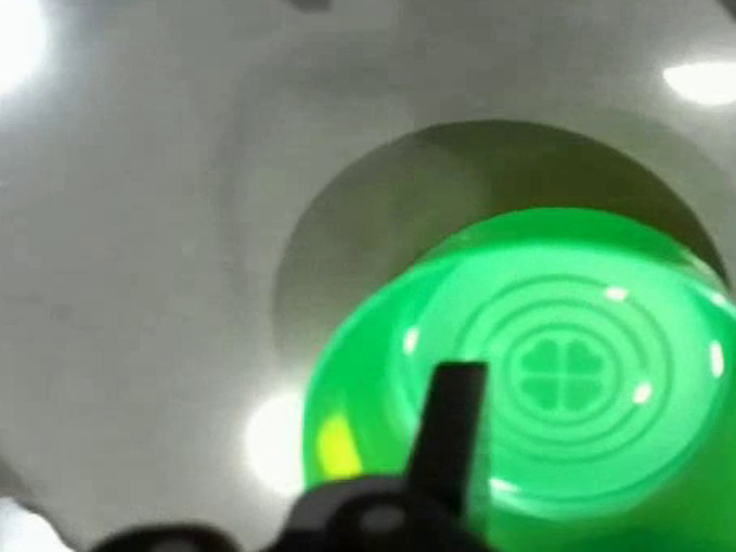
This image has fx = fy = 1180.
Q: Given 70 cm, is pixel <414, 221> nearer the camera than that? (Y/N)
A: Y
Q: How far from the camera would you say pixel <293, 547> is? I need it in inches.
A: about 4.7 in
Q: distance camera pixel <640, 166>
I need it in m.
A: about 0.280 m
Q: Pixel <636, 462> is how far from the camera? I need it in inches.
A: about 12.2 in
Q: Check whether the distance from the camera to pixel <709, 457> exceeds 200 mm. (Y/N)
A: Y
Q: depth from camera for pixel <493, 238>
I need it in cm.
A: about 27.1 cm
